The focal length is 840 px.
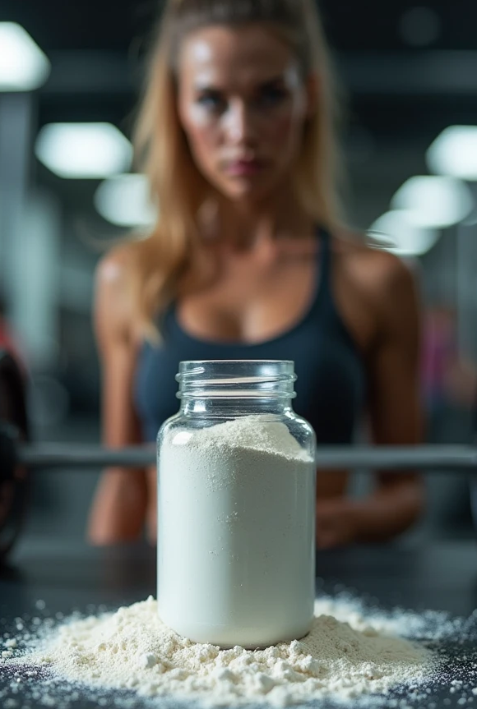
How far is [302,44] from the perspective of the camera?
1.15 meters

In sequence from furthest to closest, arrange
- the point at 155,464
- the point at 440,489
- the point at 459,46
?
the point at 459,46 → the point at 440,489 → the point at 155,464

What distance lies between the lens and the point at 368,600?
31.1 inches

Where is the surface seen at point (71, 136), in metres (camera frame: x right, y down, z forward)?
(-0.94, -1.24, 4.78)

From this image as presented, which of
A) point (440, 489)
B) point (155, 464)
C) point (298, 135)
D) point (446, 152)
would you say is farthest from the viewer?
point (446, 152)

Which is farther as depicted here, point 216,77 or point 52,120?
point 52,120

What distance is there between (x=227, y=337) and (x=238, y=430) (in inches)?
24.3

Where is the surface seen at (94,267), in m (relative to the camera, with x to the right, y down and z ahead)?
(-1.64, -0.99, 9.56)

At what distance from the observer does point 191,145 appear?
49.6 inches

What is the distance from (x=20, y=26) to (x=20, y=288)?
273 cm

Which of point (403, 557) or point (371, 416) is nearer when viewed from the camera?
point (403, 557)

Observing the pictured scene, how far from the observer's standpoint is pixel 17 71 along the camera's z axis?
3.73 m

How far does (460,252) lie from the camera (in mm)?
6989

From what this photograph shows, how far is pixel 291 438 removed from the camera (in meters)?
0.60

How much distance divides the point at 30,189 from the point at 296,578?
12.5 feet

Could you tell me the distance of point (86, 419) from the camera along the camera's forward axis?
3.64 meters

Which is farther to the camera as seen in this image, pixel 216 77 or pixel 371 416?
pixel 371 416

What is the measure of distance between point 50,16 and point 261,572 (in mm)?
3438

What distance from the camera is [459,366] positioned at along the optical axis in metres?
4.81

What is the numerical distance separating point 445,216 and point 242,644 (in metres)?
7.37

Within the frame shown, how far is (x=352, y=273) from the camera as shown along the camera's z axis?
4.10 ft

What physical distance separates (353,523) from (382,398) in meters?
0.22

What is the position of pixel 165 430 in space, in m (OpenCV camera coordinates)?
(-0.05, 0.06, 0.62)
